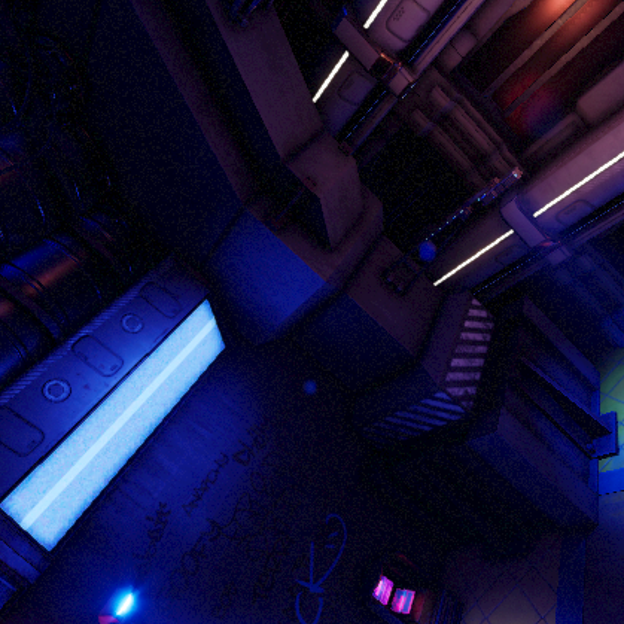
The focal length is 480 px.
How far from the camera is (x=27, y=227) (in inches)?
305

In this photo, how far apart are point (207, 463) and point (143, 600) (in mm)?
2294

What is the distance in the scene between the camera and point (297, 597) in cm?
860

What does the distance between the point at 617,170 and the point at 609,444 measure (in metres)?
5.25

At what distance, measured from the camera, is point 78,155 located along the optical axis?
8.24 meters

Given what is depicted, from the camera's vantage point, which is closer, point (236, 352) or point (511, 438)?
point (511, 438)

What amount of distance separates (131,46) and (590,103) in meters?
7.66

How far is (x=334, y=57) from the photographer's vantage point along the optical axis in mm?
9180

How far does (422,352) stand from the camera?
8.97m

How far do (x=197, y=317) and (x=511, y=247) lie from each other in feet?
21.5

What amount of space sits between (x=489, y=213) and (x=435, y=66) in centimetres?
311

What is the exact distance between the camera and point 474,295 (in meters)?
11.4

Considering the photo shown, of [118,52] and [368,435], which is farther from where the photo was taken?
[368,435]

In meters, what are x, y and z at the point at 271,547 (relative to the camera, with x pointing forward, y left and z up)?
(8.80, 0.71, -4.38)

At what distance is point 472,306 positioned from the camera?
10132mm

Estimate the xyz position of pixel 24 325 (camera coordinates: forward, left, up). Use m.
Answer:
(7.66, 4.27, -0.22)

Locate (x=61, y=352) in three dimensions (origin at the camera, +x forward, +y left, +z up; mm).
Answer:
(7480, 3661, -616)

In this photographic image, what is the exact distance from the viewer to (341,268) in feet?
27.9

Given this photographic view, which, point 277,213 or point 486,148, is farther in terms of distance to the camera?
point 486,148

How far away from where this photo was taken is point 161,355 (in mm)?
8560

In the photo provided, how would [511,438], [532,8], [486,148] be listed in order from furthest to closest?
[486,148]
[532,8]
[511,438]

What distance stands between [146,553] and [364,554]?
4.33 m

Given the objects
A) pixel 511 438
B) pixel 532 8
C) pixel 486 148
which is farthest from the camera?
pixel 486 148
